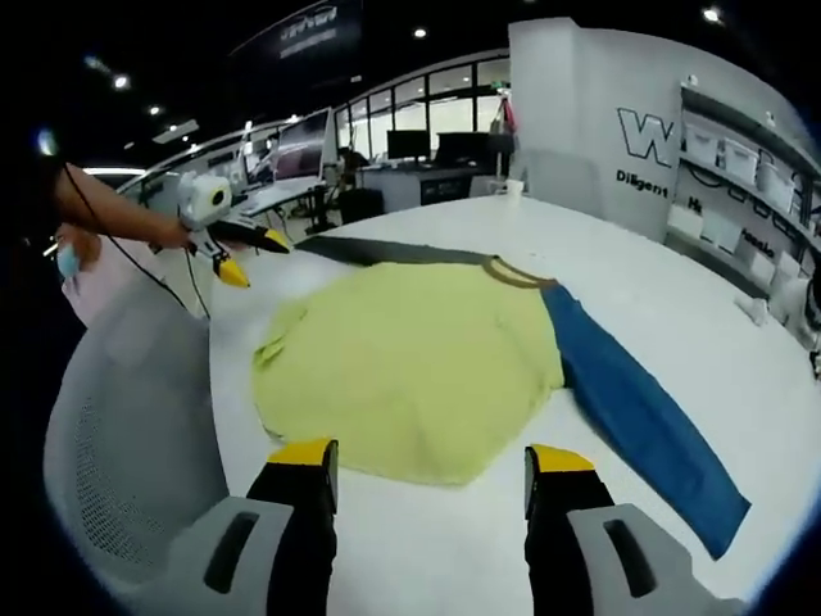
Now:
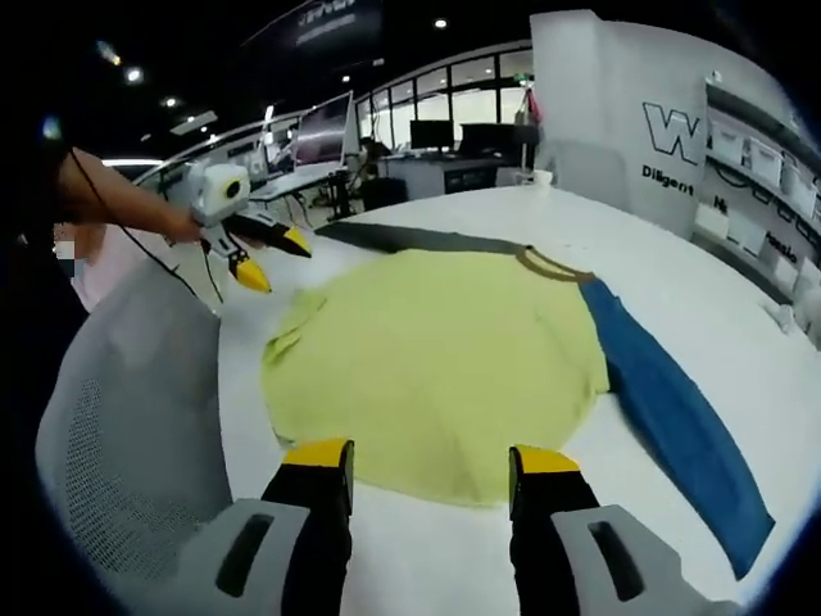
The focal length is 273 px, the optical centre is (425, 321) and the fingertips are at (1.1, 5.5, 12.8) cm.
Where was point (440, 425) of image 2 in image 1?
[413, 419]
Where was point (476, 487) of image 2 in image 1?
[443, 469]
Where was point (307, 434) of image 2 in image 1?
[293, 431]
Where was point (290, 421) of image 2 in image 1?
[279, 418]
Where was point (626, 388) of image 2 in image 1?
[581, 383]
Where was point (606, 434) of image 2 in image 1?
[561, 425]
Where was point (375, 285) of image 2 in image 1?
[352, 297]
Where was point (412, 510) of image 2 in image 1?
[388, 490]
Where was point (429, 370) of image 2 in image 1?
[402, 372]
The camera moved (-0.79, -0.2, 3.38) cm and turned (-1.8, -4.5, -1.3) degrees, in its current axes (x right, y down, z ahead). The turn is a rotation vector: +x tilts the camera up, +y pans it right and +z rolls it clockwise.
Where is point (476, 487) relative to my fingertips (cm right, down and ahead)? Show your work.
Same point in image 1: (443, 469)
Lens distortion: too large to triangulate
Estimated depth: about 15.4 cm
Right of the camera: about 3.4 cm
Down from the camera: about 11.0 cm
Offset = (right, down, depth) - fingertips = (3.4, 11.0, 15.4) - (1.1, 5.5, 12.8) = (2.3, 5.5, 2.6) cm
Between the fingers? no
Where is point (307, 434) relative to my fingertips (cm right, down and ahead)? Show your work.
Same point in image 1: (293, 431)
Lens distortion: too large to triangulate
Estimated depth: about 19.0 cm
Right of the camera: about -9.5 cm
Down from the camera: about 9.1 cm
Offset = (right, down, depth) - fingertips = (-9.5, 9.1, 19.0) - (1.1, 5.5, 12.8) = (-10.6, 3.6, 6.2) cm
Between the fingers? no
